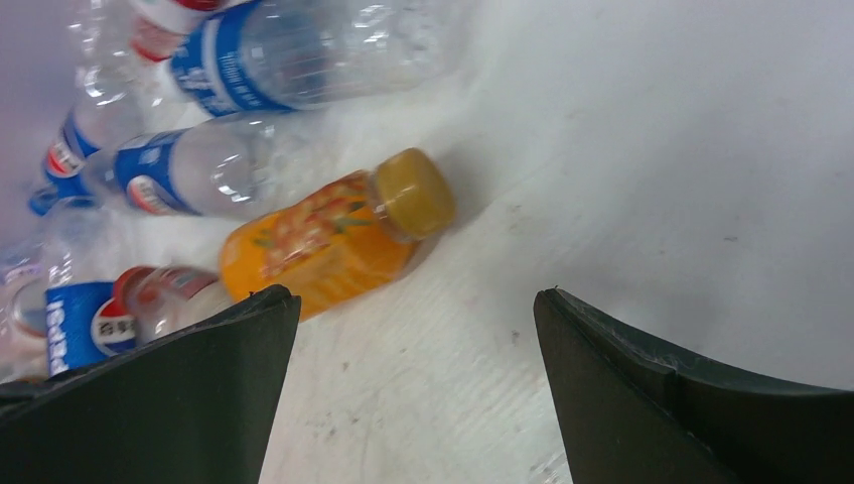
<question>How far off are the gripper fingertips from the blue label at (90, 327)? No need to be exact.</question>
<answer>314 mm</answer>
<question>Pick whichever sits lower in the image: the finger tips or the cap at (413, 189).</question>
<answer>the finger tips</answer>
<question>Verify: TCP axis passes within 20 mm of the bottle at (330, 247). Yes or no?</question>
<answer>no</answer>
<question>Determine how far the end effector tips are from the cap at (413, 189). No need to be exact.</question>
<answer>56 mm</answer>
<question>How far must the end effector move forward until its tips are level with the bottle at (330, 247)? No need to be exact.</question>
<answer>40 mm</answer>
